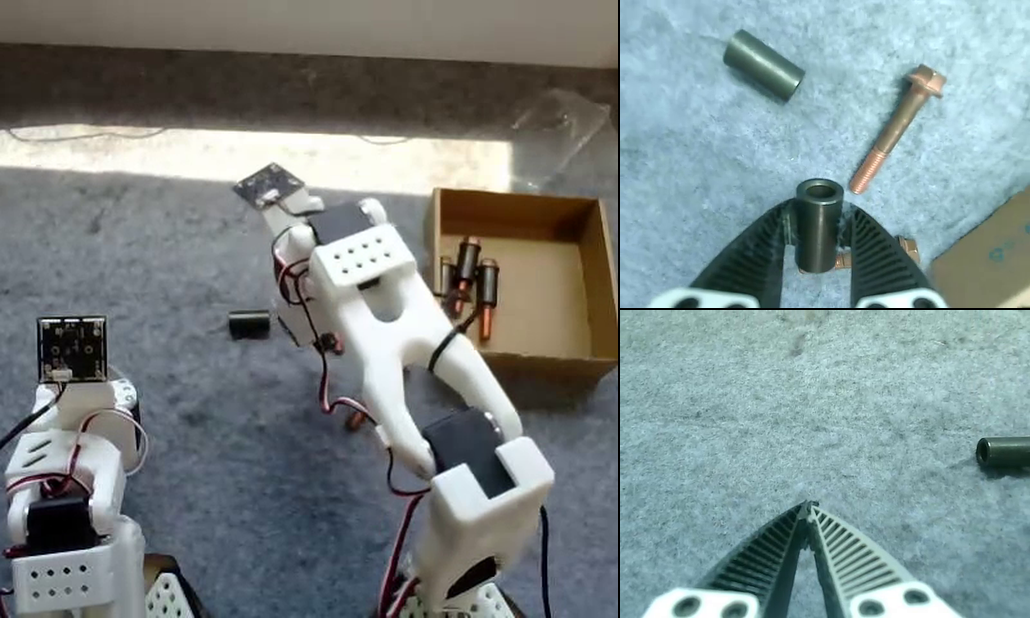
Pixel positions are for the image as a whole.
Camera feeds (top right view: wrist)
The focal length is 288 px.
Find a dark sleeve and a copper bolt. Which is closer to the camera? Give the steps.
Dark sleeve: at (819, 226), depth ≈ 11.0 cm
Copper bolt: at (897, 127), depth ≈ 14.6 cm
Comparison: 11.0 < 14.6
Answer: dark sleeve
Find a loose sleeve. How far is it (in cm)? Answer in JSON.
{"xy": [764, 66], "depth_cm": 13.1}
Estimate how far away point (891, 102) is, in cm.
15.1
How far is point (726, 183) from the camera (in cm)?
16.9
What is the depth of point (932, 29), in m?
0.138
